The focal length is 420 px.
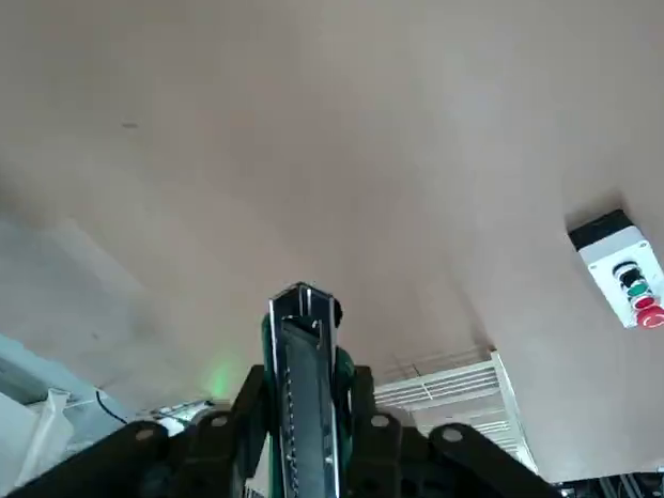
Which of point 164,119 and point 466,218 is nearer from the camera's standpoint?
point 164,119

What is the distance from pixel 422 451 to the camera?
0.102m

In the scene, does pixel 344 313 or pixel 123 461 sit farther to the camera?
pixel 344 313

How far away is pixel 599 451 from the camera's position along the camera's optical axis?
39.97 inches

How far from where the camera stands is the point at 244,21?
40.0 centimetres

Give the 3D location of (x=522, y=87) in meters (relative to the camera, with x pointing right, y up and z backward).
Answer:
(0.200, 0.170, -0.433)

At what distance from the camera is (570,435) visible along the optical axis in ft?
3.155

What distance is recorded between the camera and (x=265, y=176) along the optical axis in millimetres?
515

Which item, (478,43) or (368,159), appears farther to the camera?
(368,159)

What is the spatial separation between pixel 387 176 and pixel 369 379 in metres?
0.401

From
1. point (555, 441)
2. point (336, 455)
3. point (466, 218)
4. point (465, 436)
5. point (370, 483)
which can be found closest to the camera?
point (370, 483)

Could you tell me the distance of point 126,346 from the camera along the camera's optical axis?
766 millimetres

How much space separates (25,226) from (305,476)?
61.5 cm

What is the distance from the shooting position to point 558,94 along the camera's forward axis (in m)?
0.436

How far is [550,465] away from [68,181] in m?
1.254

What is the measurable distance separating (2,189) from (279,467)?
1.931 ft

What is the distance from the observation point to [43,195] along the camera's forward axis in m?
0.541

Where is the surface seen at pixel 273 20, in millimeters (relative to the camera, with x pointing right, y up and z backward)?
(-57, 220, -400)

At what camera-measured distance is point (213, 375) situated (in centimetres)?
82.4

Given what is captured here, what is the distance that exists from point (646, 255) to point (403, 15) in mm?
411

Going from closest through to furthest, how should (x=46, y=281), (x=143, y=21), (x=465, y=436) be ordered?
1. (x=465, y=436)
2. (x=143, y=21)
3. (x=46, y=281)

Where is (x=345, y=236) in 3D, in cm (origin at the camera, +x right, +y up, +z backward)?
(1.9, 1.7, -57.6)

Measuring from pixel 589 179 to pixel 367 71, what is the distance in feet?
0.999
